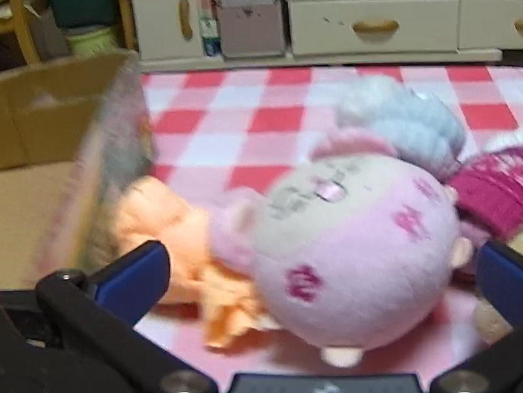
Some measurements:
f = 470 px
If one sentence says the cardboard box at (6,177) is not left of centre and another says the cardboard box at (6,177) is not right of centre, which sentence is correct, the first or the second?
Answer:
The second.
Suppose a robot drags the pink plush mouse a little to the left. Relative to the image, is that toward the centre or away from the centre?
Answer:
Toward the centre.
